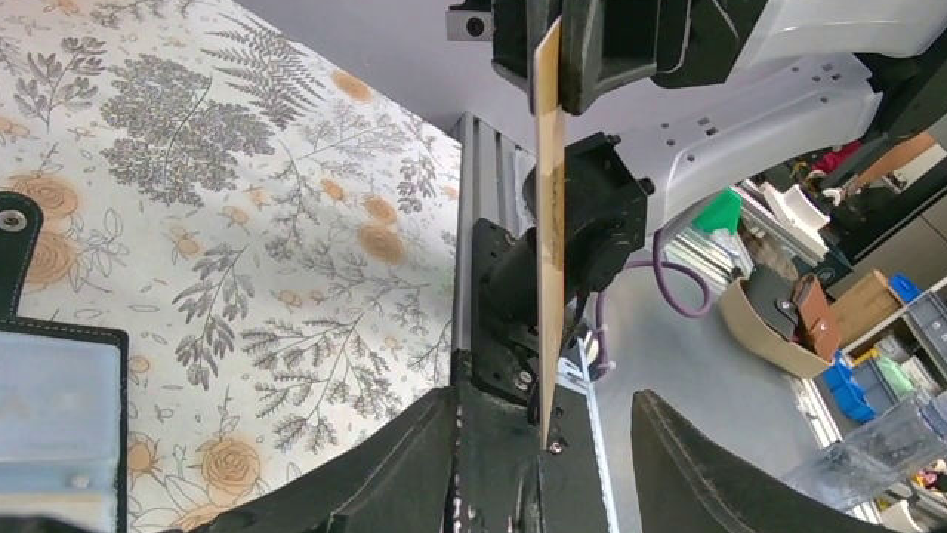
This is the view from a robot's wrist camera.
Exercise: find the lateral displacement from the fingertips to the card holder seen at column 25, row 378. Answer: 8.3 inches to the left.
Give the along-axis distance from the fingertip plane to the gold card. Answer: 1.5 inches.
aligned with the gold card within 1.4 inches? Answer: No.
